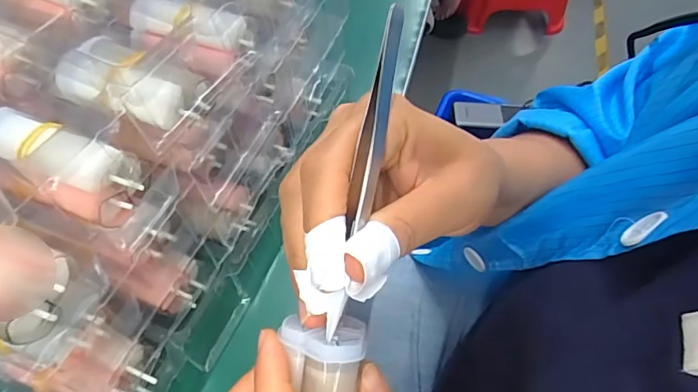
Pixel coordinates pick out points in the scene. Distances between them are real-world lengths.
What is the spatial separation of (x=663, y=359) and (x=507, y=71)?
61.44 inches

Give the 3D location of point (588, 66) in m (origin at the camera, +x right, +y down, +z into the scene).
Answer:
(0.794, -0.431, 1.633)

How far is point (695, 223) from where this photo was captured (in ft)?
0.589

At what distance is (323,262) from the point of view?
0.171m

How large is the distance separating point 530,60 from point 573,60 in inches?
5.74

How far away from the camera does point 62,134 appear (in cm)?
20.4

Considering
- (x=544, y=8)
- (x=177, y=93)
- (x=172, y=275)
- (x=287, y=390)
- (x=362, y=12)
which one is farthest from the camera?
(x=544, y=8)

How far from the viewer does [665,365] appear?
0.604 ft

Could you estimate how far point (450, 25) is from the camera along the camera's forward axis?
1.521m

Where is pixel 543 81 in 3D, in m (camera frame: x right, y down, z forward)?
(0.655, -0.384, 1.650)

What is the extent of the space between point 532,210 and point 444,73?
1.388 metres

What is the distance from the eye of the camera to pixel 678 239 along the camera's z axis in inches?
7.32

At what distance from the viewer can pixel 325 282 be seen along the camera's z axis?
0.170 metres

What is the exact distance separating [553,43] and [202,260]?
1.638 meters

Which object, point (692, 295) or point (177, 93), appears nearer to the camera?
point (692, 295)

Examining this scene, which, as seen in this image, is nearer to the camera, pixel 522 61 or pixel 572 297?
pixel 572 297

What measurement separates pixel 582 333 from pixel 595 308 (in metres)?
0.012

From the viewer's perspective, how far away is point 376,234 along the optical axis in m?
0.175

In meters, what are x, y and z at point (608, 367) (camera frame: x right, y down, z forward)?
(0.107, 0.071, 0.199)

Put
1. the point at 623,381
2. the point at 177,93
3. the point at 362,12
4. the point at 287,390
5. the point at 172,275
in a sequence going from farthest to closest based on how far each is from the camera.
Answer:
the point at 362,12 > the point at 172,275 > the point at 177,93 > the point at 623,381 > the point at 287,390

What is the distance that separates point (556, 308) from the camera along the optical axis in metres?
0.229

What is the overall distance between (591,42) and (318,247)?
5.665 ft

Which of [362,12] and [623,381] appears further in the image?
[362,12]
